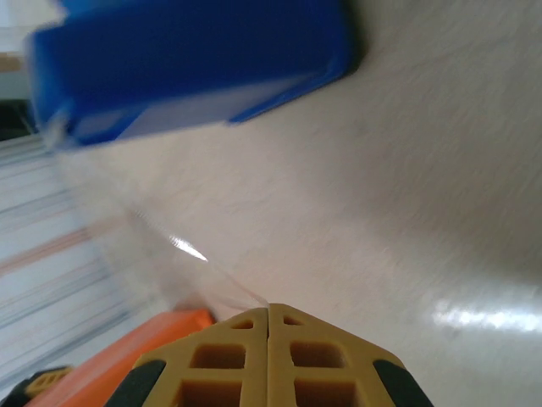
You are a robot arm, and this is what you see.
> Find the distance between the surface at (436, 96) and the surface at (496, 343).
Around 6.5 cm.
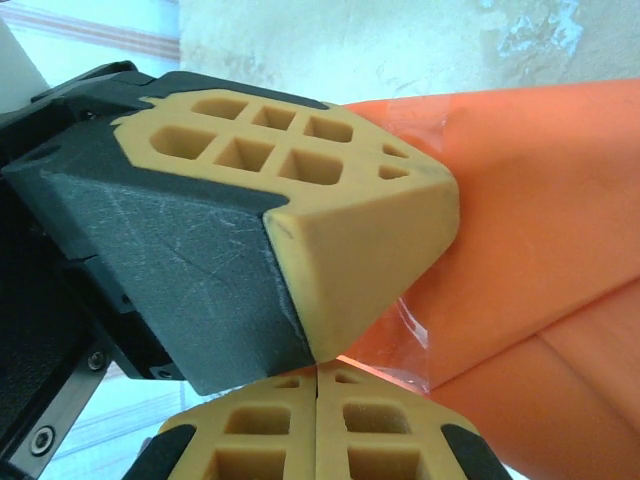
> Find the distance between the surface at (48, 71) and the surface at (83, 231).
Around 62.1 cm.
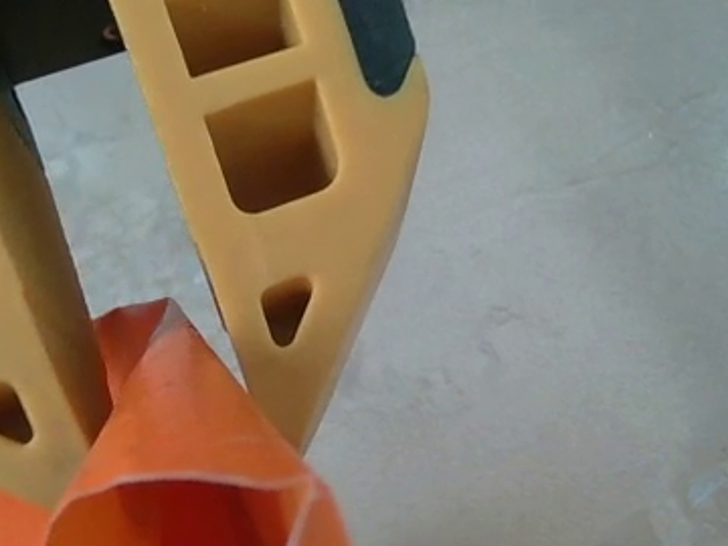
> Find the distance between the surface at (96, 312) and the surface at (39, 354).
Around 26.8 cm.
